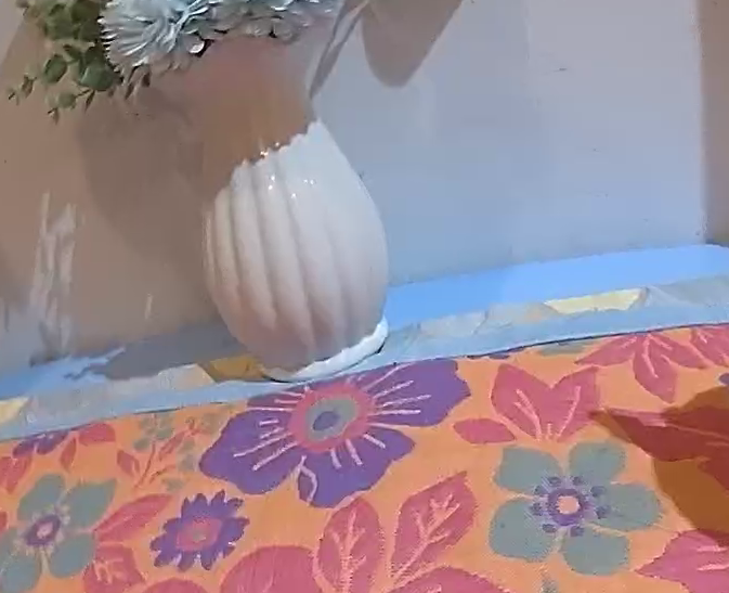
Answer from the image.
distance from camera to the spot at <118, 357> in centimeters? 44.4
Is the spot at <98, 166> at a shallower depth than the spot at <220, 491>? nope
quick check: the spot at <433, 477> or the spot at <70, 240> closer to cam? spot at <433, 477>
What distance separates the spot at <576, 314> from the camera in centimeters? 32.3
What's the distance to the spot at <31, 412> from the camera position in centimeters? 38.0
